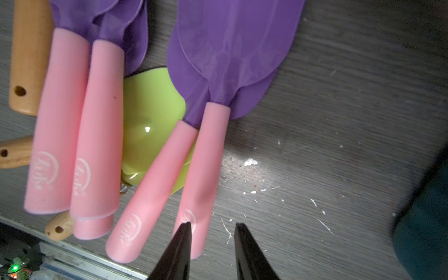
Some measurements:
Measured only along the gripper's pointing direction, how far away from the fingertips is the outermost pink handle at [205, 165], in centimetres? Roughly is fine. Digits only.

2

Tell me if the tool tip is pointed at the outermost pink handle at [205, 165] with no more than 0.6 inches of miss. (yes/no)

No

